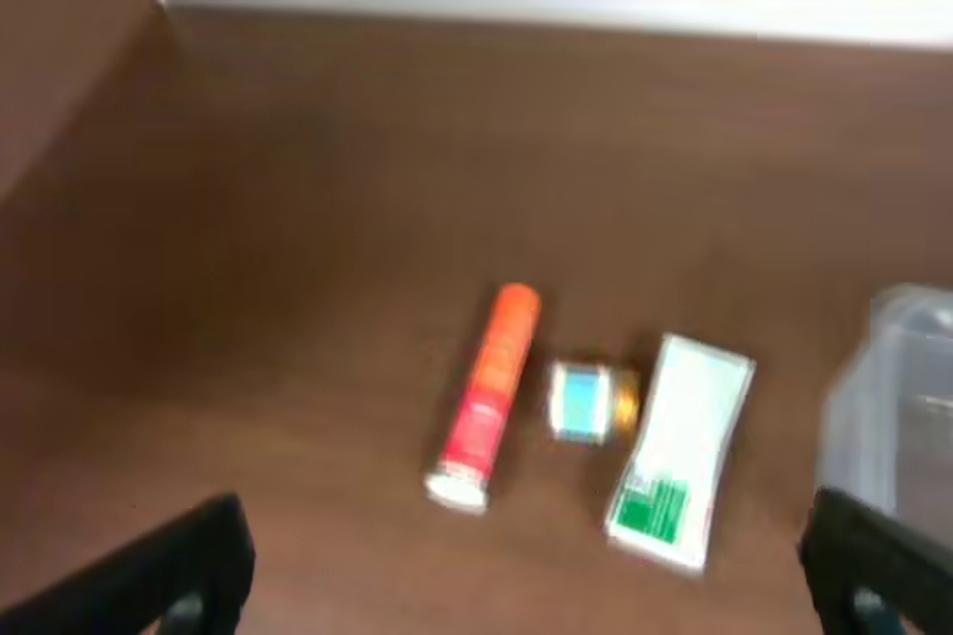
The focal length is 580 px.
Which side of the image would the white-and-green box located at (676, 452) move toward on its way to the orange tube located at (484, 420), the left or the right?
Left.

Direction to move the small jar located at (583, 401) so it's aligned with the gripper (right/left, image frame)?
Left.

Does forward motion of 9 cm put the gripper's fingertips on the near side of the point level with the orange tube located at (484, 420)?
Yep.

